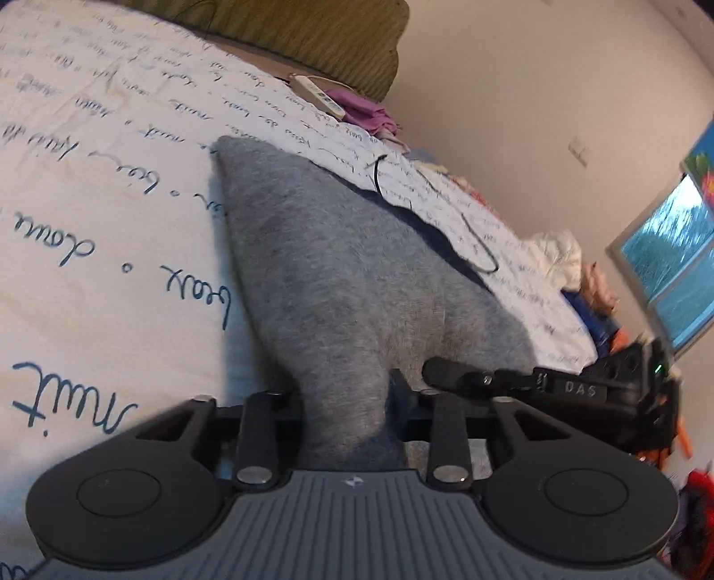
- the spot at (x=315, y=72) z distance from camera: 120.1 cm
- farthest of the spot at (x=268, y=425) and the spot at (x=610, y=145): The spot at (x=610, y=145)
- the spot at (x=161, y=244)–the spot at (x=268, y=425) distance: 11.0 cm
